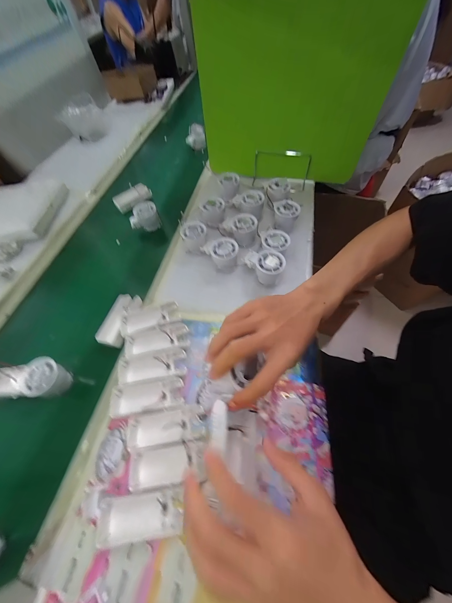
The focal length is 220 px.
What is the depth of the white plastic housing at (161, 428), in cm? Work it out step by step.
Opposite edges: (125, 434), (206, 419)
Physical size ≈ 12.4 cm
Size in the image = sqrt((206 - 125)^2 + (434 - 419)^2) = 82 px
Depth = focal length * physical size / size in the image = 220 * 12.4 / 82 = 33.3 cm
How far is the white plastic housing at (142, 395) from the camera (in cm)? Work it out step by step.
Opposite edges: (109, 404), (183, 389)
Physical size ≈ 12.3 cm
Size in the image = sqrt((183 - 109)^2 + (404 - 389)^2) = 76 px
Depth = focal length * physical size / size in the image = 220 * 12.3 / 76 = 35.6 cm
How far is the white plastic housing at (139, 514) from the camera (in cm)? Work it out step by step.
Opposite edges: (97, 525), (183, 511)
Physical size ≈ 11.2 cm
Size in the image = sqrt((183 - 97)^2 + (525 - 511)^2) = 87 px
Depth = focal length * physical size / size in the image = 220 * 11.2 / 87 = 28.3 cm
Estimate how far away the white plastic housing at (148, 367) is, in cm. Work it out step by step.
Opposite edges: (118, 373), (185, 361)
Physical size ≈ 11.8 cm
Size in the image = sqrt((185 - 118)^2 + (373 - 361)^2) = 68 px
Depth = focal length * physical size / size in the image = 220 * 11.8 / 68 = 38.2 cm
